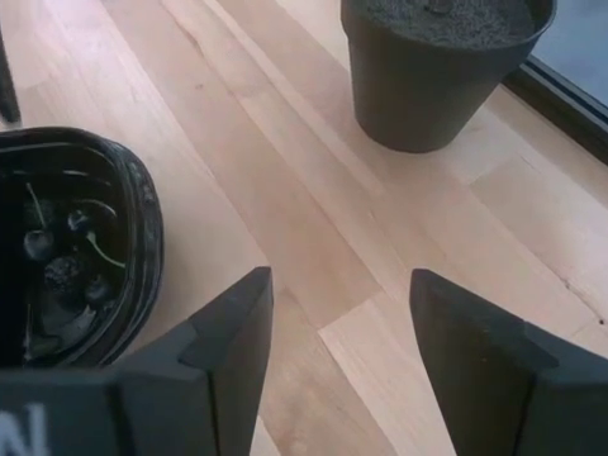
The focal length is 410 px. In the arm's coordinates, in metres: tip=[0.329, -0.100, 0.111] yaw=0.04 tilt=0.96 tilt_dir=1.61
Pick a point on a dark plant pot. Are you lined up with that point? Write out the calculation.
Dark plant pot: at (440, 63)
Spot straight below the gripper: (330, 401)
Error right in the picture: about 0.058 m
Error up in the picture: about 0.145 m
Picture right, in the arm's axes = (cos(yaw), sin(yaw)) = (cos(0.04), sin(0.04)) = (0.999, 0.040)
Picture up, in the arm's axes = (-sin(yaw), cos(yaw)) = (-0.040, 0.999)
Move = error right * picture right + error up * picture up = 0.058 * (0.999, 0.040) + 0.145 * (-0.040, 0.999) = (0.052, 0.147) m
Goal = tip + move = (0.329, -0.100) + (0.052, 0.147) = (0.381, 0.047) m
Length of the move = sqrt(0.052^2 + 0.147^2) = 0.156 m
Lined up (within 0.02 m)? 0.156 >= 0.02, so no
